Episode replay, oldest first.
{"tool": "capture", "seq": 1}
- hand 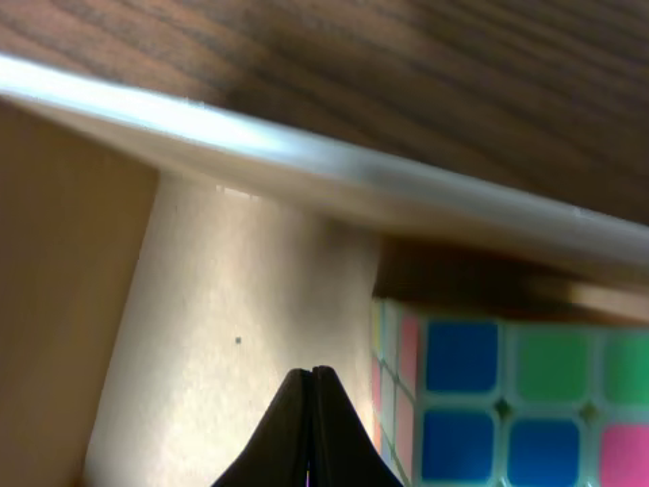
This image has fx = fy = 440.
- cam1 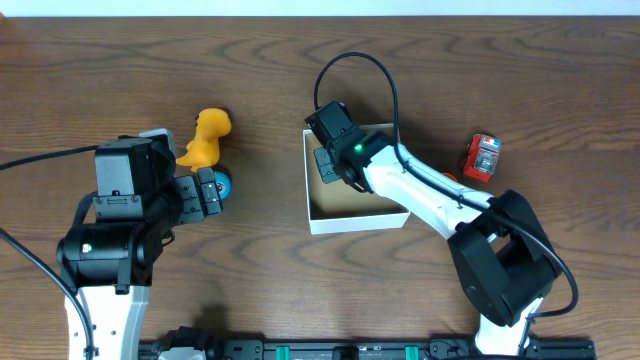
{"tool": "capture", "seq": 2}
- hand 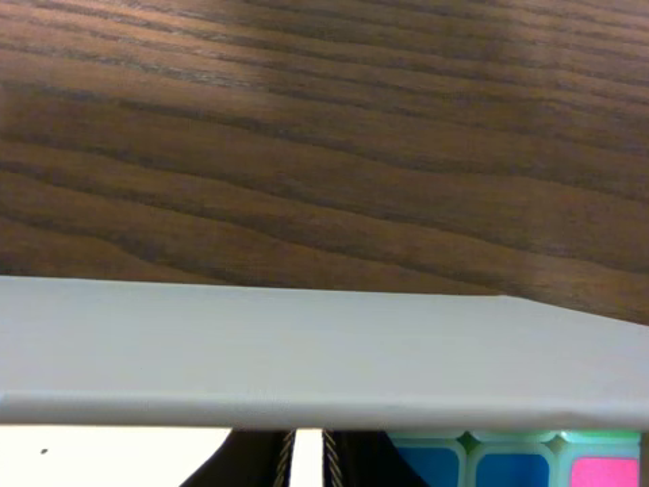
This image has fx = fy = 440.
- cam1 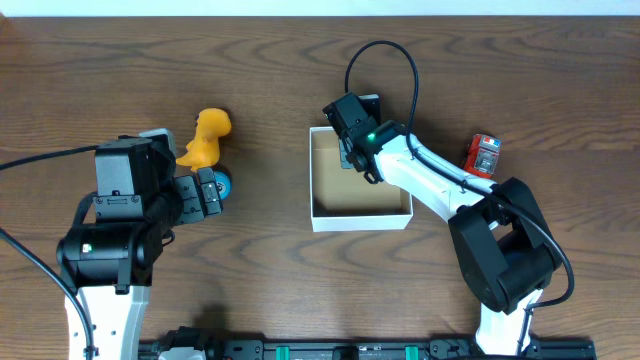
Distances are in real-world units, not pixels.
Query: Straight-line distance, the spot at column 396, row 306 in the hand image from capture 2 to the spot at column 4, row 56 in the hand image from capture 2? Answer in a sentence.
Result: Measured in 3D, the distance from the spot at column 396, row 306 in the hand image from capture 2 to the spot at column 4, row 56 in the hand image from capture 2 is 5.4 inches.
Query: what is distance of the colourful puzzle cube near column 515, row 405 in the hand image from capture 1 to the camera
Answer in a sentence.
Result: The camera sees the colourful puzzle cube near column 515, row 405 in the hand image from capture 1 at a depth of 3.7 inches.
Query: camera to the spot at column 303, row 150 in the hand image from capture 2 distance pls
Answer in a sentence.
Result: The distance between the lens and the spot at column 303, row 150 in the hand image from capture 2 is 5.5 inches.
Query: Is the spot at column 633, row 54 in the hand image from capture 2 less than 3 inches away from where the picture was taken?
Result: No.
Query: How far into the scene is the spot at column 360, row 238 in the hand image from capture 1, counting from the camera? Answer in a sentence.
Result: The spot at column 360, row 238 in the hand image from capture 1 lies at roughly 5.9 inches from the camera.
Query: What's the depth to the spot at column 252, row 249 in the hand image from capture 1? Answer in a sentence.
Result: In camera coordinates, the spot at column 252, row 249 in the hand image from capture 1 has a depth of 5.8 inches.
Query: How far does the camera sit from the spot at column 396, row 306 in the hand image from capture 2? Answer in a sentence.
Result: The spot at column 396, row 306 in the hand image from capture 2 lies at roughly 4.7 inches from the camera.
